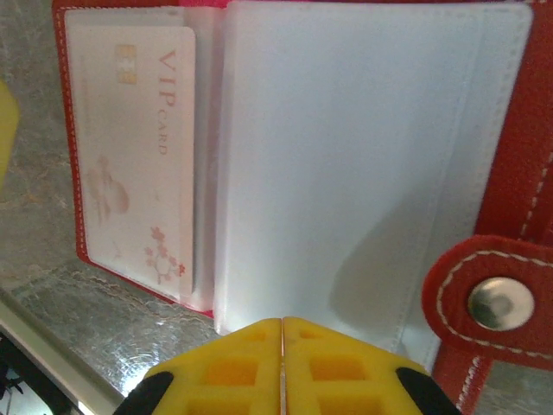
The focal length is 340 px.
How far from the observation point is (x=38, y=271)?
7.67 inches

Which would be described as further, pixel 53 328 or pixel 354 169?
pixel 53 328

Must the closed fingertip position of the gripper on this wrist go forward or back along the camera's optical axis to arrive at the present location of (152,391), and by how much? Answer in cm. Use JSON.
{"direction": "back", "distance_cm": 3.5}

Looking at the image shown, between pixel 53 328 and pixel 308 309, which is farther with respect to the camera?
pixel 53 328

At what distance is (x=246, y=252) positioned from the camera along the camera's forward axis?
98mm

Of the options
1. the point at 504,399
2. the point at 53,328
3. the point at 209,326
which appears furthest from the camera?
the point at 53,328

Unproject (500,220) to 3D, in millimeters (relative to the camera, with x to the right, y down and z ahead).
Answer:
(46, 3, 70)

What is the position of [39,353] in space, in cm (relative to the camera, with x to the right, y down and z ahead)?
(-16.9, 10.4, 23.5)

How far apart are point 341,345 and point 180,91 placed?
8.0 centimetres

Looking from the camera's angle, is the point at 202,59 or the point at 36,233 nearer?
the point at 202,59

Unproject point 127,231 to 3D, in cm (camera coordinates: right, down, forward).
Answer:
(-5.6, 1.0, 12.4)

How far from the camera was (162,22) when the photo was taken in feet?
0.31

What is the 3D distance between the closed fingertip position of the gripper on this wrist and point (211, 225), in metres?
0.04

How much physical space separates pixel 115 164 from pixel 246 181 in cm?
5.6

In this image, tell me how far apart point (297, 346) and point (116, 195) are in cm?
8.7

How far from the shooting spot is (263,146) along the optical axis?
0.09m

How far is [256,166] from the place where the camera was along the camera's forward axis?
89mm

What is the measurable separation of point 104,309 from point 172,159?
10.7 cm

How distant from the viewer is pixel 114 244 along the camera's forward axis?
0.13 m

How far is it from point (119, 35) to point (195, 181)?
51 millimetres

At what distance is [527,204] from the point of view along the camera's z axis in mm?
67

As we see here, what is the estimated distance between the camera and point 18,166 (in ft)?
0.57

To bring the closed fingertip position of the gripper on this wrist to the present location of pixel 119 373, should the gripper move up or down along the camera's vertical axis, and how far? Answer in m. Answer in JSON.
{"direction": "down", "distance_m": 0.056}

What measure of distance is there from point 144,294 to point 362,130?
0.12 metres

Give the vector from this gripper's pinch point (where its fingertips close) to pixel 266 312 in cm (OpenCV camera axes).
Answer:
(-0.4, -0.3, 0.9)

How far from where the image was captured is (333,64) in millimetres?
74

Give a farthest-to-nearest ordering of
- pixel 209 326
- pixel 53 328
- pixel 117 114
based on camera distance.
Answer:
pixel 53 328 > pixel 209 326 > pixel 117 114
